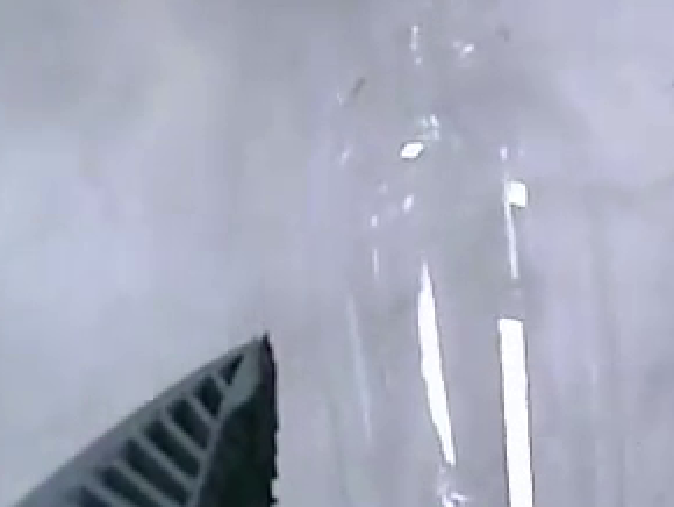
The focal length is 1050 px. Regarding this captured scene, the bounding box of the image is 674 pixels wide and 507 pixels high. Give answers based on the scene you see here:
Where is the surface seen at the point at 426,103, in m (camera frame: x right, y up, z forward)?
(0.015, 0.025, 0.171)

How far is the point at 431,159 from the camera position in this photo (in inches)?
6.85

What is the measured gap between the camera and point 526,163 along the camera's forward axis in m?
0.176

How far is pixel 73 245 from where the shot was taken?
0.570 feet

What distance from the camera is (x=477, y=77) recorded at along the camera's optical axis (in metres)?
0.170

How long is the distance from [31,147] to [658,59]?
103 millimetres

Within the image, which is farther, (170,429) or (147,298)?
(147,298)

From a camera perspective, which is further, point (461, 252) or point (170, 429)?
point (461, 252)

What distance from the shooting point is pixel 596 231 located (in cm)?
18.1

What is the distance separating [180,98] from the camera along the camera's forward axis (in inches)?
6.58

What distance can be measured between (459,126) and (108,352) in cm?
7.1

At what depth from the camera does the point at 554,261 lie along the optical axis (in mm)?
182

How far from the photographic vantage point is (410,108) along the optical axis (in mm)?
171

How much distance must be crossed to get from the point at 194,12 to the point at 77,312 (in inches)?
2.14

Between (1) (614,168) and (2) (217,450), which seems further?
(1) (614,168)

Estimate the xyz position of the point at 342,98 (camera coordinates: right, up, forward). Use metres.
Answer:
(0.001, 0.025, 0.170)

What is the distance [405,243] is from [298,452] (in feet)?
0.143

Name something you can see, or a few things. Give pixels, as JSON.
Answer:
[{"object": "capless clear bottle", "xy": [454, 294]}]
